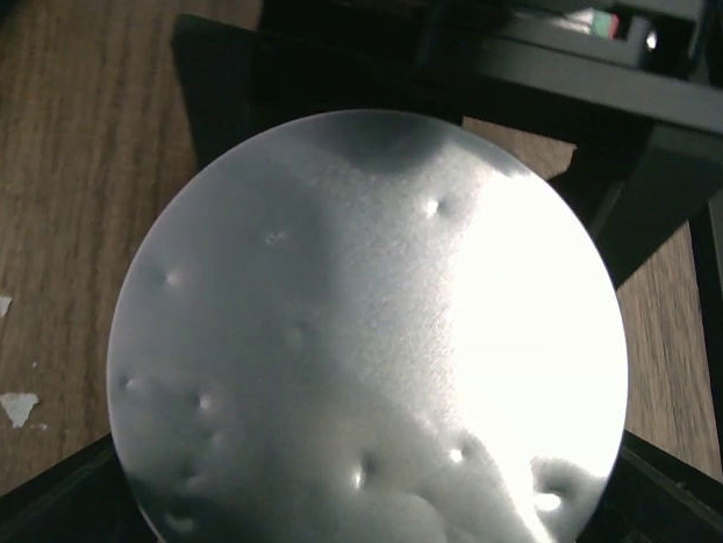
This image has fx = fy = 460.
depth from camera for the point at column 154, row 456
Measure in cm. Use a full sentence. The estimated depth of the point at column 154, row 456 from the camera is 7.1 centimeters.
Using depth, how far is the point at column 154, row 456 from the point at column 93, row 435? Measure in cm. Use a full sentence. The distance from the point at column 154, row 456 to the point at column 93, row 435 is 12.0 centimeters.
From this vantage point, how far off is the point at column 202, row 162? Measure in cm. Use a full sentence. The point at column 202, row 162 has a depth from the camera of 10.7 centimeters.
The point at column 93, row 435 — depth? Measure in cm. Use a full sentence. The camera sees the point at column 93, row 435 at a depth of 16.6 centimeters.
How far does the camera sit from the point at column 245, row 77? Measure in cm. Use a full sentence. From the viewpoint of this photo, the point at column 245, row 77 is 10.0 centimeters away.
